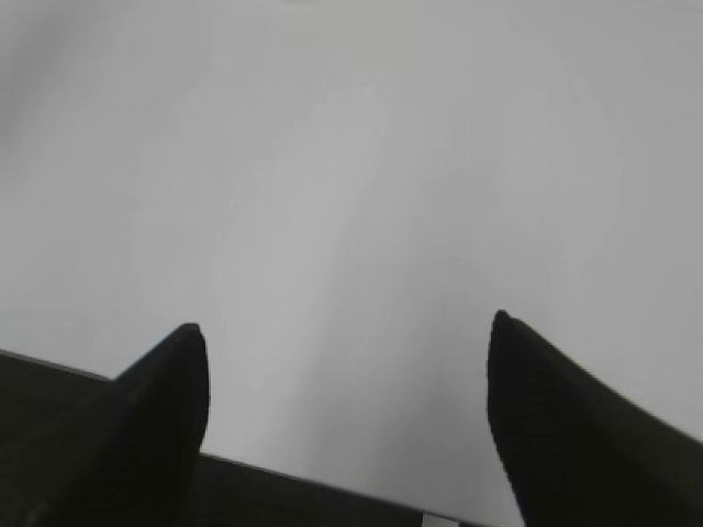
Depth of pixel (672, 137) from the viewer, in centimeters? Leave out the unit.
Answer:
40.1
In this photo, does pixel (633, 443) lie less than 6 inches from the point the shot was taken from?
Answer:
Yep
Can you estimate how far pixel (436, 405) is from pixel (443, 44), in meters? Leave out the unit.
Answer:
0.284
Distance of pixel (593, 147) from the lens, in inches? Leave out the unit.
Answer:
15.5
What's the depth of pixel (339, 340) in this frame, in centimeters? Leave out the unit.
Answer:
31.6
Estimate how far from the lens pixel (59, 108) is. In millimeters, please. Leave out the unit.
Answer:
385
